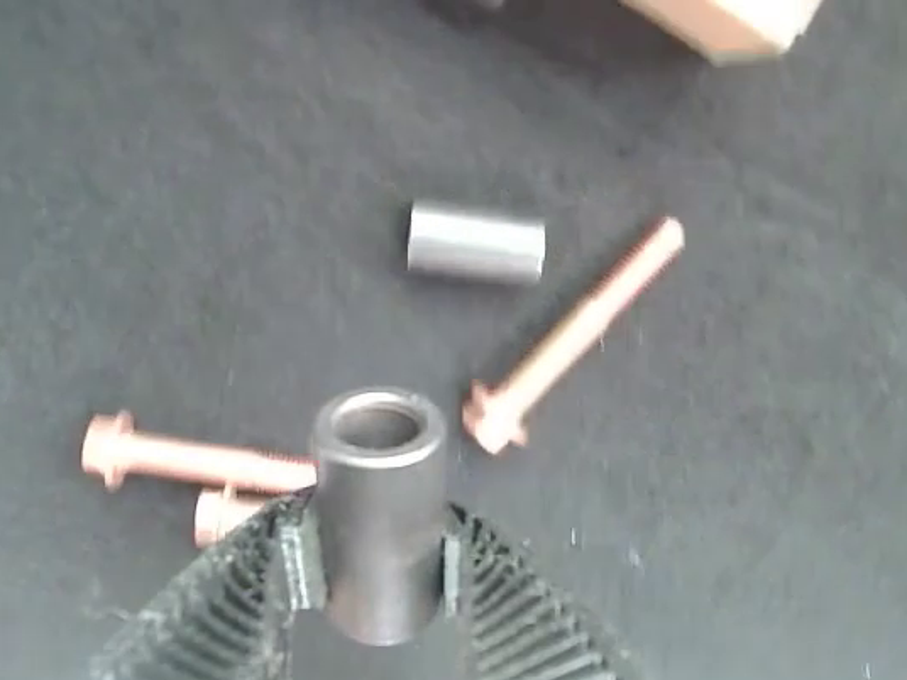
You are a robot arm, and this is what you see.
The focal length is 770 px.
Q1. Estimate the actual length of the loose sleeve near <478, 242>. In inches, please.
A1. ~1.4 in

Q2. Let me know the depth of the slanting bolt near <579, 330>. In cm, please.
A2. ~20.8 cm

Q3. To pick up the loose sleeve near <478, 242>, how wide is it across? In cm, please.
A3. ~1.7 cm

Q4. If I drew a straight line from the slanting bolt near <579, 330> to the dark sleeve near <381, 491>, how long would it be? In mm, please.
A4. ~120 mm

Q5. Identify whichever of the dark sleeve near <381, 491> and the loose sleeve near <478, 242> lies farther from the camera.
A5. the loose sleeve

